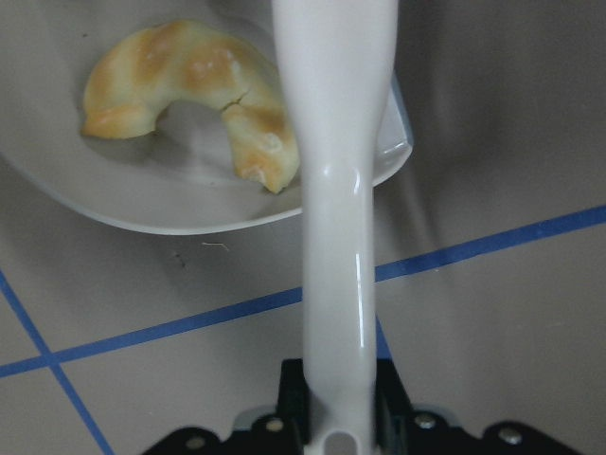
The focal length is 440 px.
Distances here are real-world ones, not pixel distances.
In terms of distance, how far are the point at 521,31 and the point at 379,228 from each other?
0.378ft

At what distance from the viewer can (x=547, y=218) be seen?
8.96 inches

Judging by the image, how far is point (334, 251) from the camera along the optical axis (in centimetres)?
12.6

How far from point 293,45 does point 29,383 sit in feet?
1.08

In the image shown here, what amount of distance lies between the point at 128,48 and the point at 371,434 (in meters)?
0.19

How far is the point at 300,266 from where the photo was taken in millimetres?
258

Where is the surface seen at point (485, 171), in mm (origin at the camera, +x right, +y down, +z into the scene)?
(92, -30, 224)

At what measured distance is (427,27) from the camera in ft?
0.67

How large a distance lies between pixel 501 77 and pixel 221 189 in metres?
0.15

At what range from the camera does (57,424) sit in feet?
1.10

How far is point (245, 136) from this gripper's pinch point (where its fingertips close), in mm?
115

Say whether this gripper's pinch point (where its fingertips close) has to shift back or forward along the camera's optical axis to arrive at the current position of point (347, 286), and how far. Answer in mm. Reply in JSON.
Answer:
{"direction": "back", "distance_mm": 33}

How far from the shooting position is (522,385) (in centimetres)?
26.5

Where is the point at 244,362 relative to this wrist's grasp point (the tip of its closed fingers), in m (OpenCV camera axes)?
(-0.051, 0.030, 0.129)

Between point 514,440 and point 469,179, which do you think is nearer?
point 514,440

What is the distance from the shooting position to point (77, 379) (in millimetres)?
317

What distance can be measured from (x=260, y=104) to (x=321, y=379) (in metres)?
0.12

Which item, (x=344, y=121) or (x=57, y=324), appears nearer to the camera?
(x=344, y=121)

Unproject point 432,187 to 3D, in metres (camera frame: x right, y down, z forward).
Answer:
(0.067, -0.022, 0.231)

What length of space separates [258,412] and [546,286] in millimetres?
190

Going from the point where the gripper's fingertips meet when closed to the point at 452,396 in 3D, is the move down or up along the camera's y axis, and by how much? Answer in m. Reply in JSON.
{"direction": "down", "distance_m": 0.047}

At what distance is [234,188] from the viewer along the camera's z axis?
0.24m

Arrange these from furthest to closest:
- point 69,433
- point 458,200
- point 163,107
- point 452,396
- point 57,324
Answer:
point 69,433
point 57,324
point 452,396
point 458,200
point 163,107

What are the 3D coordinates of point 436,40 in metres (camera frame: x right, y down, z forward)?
(0.062, -0.088, 0.206)

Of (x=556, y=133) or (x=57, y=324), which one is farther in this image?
(x=57, y=324)

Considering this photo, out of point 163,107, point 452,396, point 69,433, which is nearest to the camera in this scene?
point 163,107

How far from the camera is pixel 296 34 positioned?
124 mm
